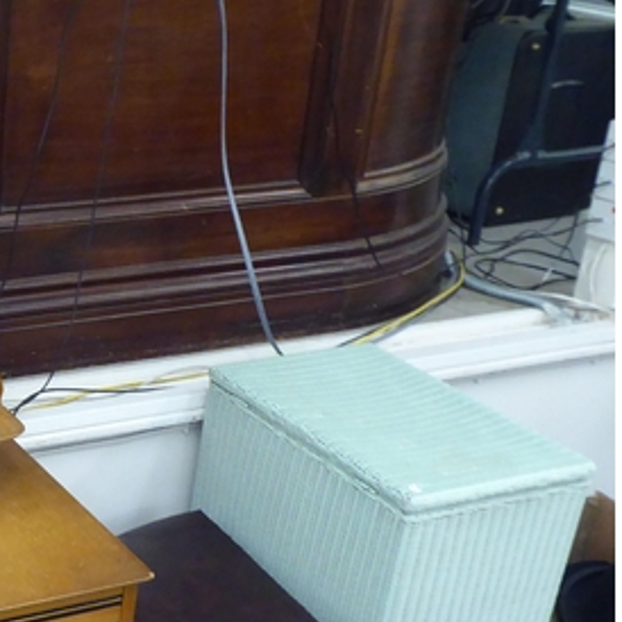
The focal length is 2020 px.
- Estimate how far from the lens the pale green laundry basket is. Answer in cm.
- 220 centimetres
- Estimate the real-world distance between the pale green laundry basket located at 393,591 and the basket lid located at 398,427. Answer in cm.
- 21 centimetres
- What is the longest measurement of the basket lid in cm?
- 44 centimetres
